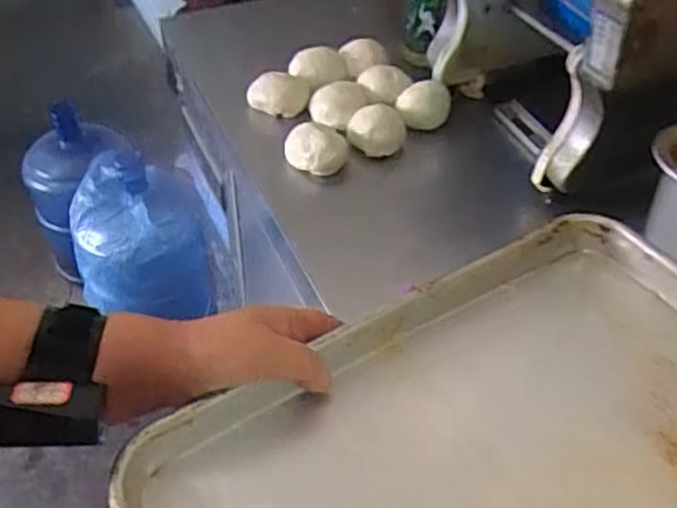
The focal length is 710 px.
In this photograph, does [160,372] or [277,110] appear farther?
[277,110]

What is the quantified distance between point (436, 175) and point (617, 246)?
32.6 cm

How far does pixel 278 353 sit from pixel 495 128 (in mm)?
541

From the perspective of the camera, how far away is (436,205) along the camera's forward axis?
2.871ft

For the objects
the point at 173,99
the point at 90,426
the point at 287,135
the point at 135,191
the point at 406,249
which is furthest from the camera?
the point at 173,99

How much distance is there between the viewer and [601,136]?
0.726 m

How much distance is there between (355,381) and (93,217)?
974 mm

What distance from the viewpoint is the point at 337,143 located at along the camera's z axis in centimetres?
82.5

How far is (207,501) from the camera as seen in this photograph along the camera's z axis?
40.8cm

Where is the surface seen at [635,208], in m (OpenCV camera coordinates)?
(0.345, -0.052, 0.831)

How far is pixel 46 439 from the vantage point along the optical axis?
37.4 cm

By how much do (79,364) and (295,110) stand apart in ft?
1.759

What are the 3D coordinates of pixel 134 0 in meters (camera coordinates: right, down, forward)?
(-0.604, -0.749, 2.110)

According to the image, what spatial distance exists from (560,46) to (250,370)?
25.24 inches

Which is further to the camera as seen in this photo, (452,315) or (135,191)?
(135,191)

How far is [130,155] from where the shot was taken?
1322 millimetres

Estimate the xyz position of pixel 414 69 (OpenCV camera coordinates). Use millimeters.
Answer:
(102, -247, 957)

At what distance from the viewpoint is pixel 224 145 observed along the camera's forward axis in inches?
36.02

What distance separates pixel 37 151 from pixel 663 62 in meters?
1.236

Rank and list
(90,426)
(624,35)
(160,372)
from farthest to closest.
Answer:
(624,35) > (160,372) > (90,426)

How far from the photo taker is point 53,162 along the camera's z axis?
1.446m

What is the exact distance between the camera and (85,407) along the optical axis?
375 millimetres

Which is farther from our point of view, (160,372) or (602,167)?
(602,167)
